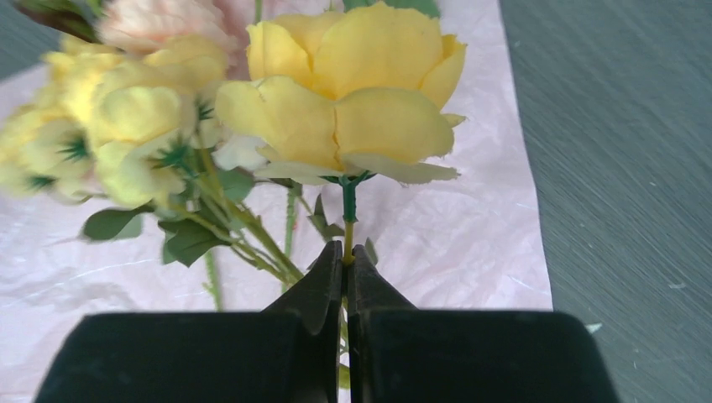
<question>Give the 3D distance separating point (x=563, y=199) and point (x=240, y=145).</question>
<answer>10.5 in</answer>
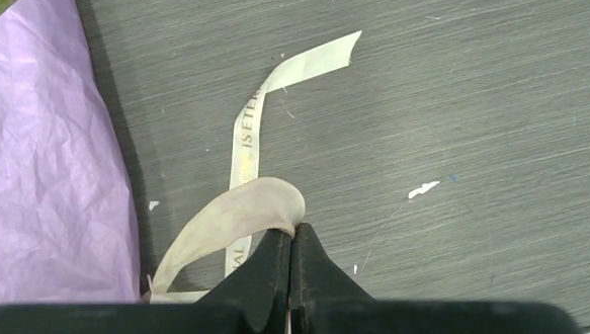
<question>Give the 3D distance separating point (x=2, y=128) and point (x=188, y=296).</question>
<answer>7.7 in</answer>
